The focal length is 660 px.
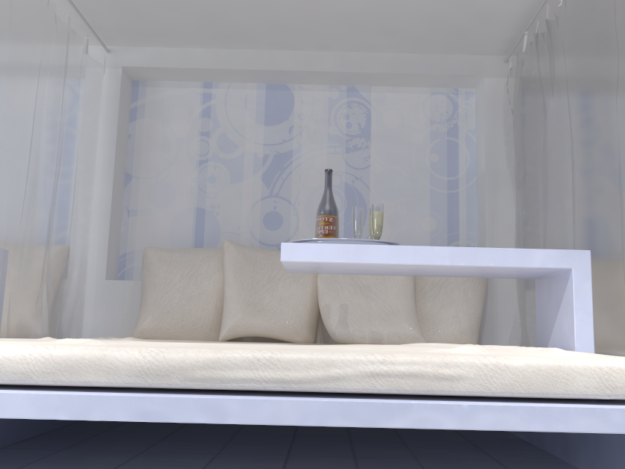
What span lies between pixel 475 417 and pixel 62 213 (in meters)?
2.37

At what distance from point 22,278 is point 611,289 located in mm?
2291

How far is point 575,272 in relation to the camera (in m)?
2.24

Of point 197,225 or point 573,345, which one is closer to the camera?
point 573,345

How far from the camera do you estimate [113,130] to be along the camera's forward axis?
3.63m

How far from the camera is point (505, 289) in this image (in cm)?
345

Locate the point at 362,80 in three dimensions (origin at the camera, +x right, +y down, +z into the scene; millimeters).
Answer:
(286, -879, 3763)

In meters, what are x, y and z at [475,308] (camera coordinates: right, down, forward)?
(0.82, 0.37, 3.31)

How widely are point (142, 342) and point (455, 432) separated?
6.00 ft

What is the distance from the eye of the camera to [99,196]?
141 inches

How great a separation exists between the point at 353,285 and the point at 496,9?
4.93ft

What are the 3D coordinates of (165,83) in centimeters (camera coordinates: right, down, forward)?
(-86, -88, 387)

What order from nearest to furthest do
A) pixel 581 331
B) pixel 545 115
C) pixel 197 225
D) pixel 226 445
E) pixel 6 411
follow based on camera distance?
1. pixel 6 411
2. pixel 581 331
3. pixel 226 445
4. pixel 545 115
5. pixel 197 225

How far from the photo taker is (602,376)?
56.4 inches

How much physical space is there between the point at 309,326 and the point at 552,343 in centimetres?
127

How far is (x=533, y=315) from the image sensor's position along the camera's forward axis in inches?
119

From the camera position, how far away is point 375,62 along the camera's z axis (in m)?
3.66

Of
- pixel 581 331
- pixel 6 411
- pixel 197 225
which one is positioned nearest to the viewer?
pixel 6 411

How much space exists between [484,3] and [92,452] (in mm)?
2555

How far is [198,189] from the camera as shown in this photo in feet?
12.4

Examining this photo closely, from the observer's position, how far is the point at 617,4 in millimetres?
2163

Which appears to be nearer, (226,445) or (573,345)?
(573,345)

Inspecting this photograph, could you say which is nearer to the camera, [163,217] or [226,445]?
[226,445]
